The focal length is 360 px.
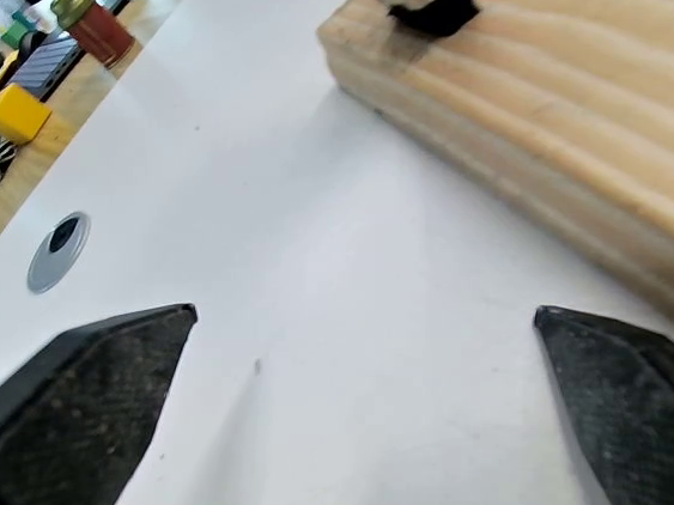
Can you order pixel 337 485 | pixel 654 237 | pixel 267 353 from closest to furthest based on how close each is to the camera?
1. pixel 654 237
2. pixel 337 485
3. pixel 267 353

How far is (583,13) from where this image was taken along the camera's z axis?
0.10 m

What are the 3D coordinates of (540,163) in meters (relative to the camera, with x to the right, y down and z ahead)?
(0.051, -0.022, 0.089)

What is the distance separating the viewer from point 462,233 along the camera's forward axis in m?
0.12

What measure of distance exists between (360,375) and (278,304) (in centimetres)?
4.5

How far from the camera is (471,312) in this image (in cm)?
10.2

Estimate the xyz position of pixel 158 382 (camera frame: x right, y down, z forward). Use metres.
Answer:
(-0.039, 0.029, 0.081)

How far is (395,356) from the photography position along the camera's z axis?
0.11 metres

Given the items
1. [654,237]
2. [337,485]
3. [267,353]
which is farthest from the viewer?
[267,353]

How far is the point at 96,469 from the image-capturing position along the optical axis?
0.202 feet

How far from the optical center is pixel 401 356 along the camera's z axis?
0.11 meters

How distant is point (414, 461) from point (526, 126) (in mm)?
92

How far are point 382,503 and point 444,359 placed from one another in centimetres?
4.1

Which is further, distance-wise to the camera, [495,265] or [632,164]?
[495,265]

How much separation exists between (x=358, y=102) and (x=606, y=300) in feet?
0.43

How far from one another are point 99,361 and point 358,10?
0.530 ft

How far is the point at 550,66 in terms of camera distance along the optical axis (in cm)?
9.8

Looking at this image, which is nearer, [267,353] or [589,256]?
[589,256]

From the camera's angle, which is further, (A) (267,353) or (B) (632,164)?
(A) (267,353)

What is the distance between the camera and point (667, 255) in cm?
7.2

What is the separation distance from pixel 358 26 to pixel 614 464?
0.16 m

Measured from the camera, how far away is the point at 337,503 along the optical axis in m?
0.09

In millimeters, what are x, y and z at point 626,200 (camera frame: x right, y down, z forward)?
(61, -11, 74)
